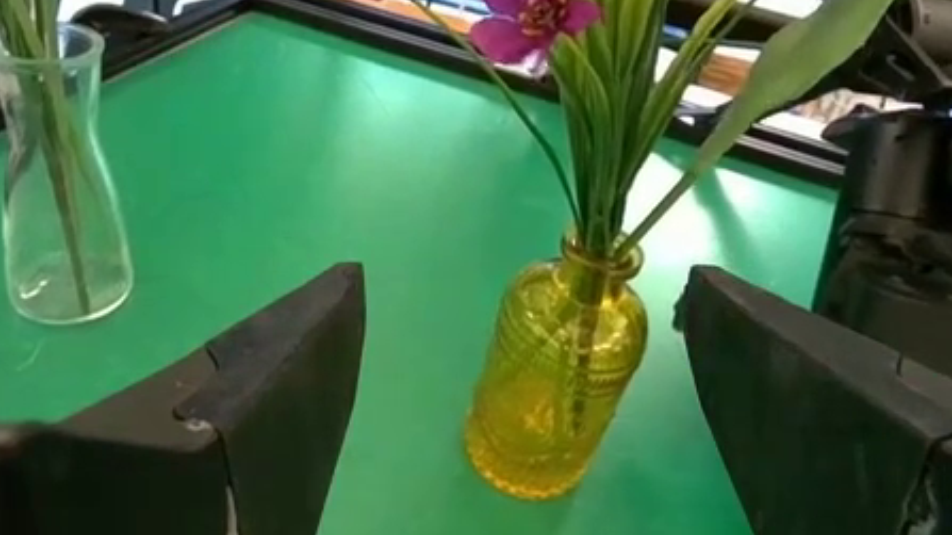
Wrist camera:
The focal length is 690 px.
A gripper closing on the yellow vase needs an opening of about 57 mm.
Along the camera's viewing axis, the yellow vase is 268 mm out.
